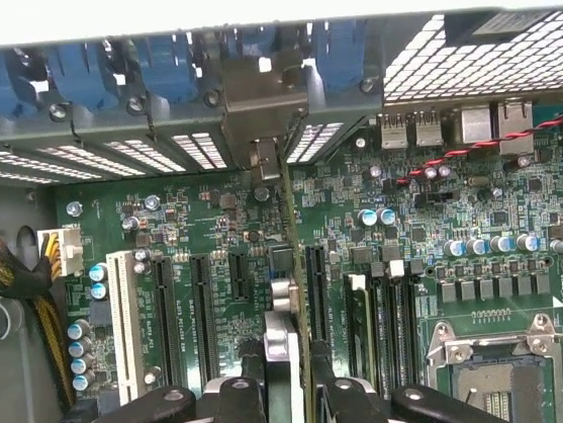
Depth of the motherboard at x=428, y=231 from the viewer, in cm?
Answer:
21.9 centimetres
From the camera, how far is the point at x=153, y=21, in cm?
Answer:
6.4 centimetres
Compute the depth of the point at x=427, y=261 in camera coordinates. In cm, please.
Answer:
21.9 centimetres
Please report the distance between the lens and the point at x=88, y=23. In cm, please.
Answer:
6.3 centimetres
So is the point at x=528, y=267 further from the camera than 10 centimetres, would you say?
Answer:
yep
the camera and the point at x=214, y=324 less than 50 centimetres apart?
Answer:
yep
